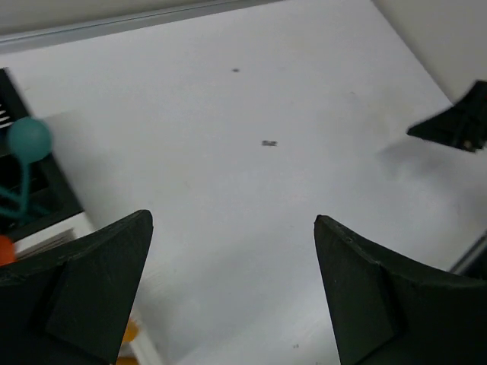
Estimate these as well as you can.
Fingertips to the teal spoon at 28,138: how far? (in centimetres) Just the number. Answer: 25.6
